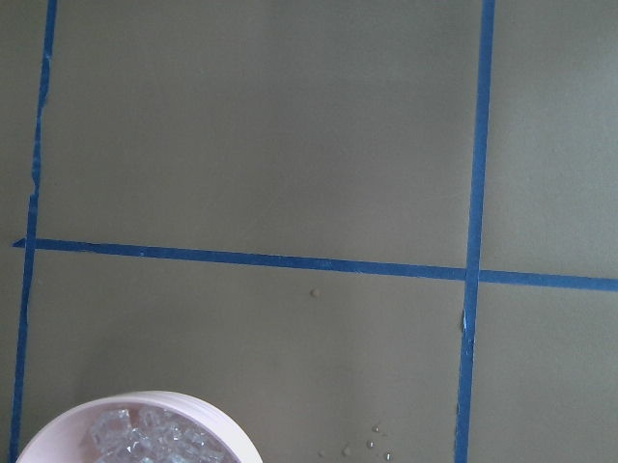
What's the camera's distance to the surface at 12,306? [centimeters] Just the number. 42.4
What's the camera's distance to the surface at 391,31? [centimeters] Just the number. 38.3
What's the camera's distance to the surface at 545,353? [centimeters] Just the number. 35.9
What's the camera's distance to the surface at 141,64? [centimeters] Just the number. 41.4
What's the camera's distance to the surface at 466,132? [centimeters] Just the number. 37.2
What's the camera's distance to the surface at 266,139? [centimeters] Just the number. 39.5
